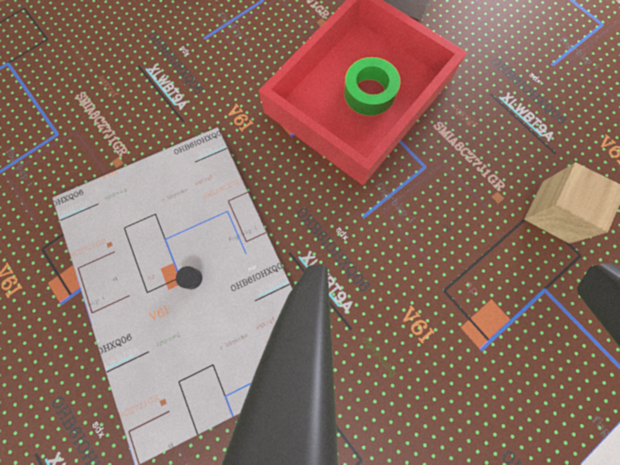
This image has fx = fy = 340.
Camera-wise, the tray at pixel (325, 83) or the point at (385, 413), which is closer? point at (385, 413)
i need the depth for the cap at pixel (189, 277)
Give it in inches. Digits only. 11
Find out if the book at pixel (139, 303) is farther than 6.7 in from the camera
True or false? true
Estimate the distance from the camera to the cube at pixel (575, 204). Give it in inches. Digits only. 11
